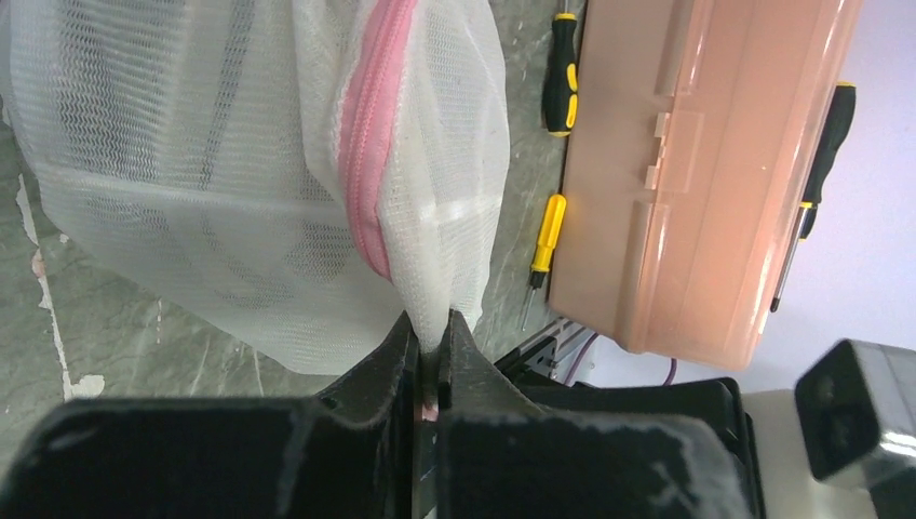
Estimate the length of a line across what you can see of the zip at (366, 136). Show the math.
Physical size ≈ 1.3 cm
Edges: (340, 133), (393, 139)
Size in pixels = √((393 − 340)² + (139 − 133)²) = 53 px
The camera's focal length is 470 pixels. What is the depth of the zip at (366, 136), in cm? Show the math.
Distance from the camera = focal length × physical size ÷ size in pixels = 470 × 1.3 ÷ 53 = 11.5 cm
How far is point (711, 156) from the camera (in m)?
0.401
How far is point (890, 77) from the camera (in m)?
0.487
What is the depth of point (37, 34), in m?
0.132
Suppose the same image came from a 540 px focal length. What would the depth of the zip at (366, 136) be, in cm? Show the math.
Distance from the camera = focal length × physical size ÷ size in pixels = 540 × 1.3 ÷ 53 = 13.2 cm
